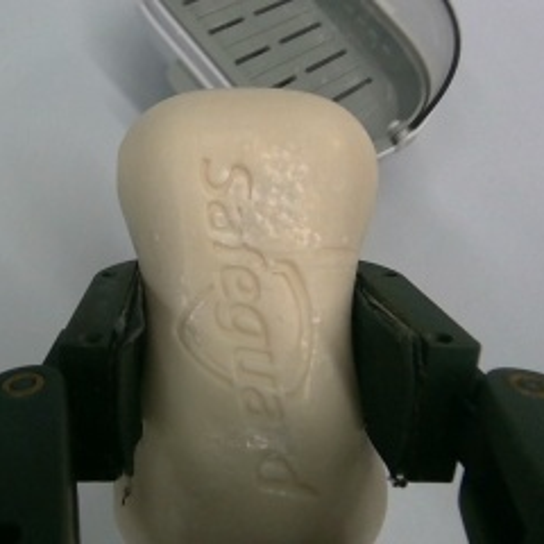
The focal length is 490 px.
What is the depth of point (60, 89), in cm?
22.5
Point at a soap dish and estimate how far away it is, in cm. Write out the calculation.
Position in the image: (404, 69)
Endpoints: (171, 78), (452, 78)
Apparent size = 452 - 171 = 281 px
True size ≈ 12.3 cm
Distance = focal length · true size / apparent size = 490 · 12.3 / 281 = 21.4 cm
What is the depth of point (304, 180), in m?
0.078
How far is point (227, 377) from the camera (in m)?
0.076
